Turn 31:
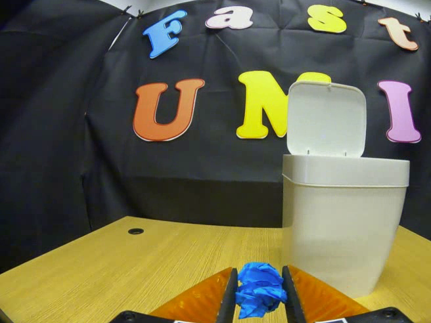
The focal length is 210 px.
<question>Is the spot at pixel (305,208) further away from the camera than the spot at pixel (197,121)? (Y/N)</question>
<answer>N</answer>
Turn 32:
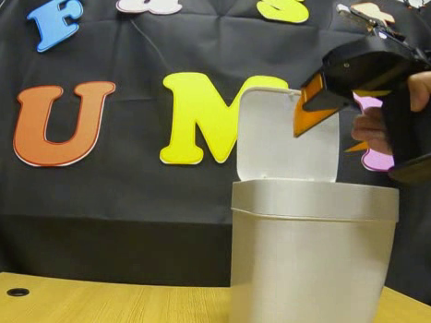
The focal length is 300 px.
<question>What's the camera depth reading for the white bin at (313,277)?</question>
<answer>I'd say 26.6 cm.</answer>
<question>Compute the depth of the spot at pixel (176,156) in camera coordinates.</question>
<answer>About 70.5 cm.</answer>
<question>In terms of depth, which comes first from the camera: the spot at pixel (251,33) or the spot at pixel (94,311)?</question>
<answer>That would be the spot at pixel (94,311).</answer>
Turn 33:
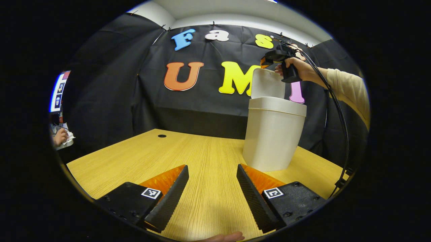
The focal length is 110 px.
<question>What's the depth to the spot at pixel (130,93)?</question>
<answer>Its depth is about 58.0 cm.</answer>
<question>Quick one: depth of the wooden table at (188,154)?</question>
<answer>The depth is 39.3 cm.</answer>
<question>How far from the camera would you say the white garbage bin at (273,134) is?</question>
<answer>That's 27.9 cm.</answer>
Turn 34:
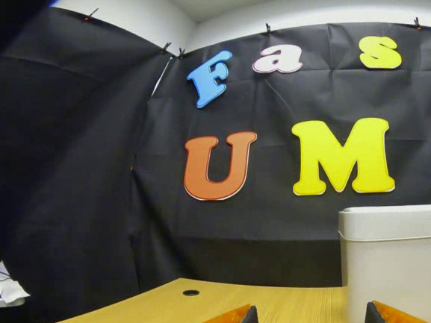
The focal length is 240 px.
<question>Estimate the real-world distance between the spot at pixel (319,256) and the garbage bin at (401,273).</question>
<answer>My estimate is 43.0 cm.</answer>
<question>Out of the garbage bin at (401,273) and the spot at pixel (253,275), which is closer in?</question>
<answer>The garbage bin at (401,273), by the look of it.</answer>
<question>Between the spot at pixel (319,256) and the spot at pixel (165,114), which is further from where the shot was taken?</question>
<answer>The spot at pixel (165,114).</answer>
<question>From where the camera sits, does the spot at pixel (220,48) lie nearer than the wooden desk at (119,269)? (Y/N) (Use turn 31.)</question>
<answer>N</answer>
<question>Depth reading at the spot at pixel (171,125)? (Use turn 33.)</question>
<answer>Depth: 69.7 cm.</answer>
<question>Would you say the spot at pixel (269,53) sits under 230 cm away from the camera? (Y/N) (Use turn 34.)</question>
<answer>Y</answer>
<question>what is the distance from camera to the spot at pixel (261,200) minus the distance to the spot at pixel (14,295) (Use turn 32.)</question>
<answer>Around -14.3 cm, I think.</answer>
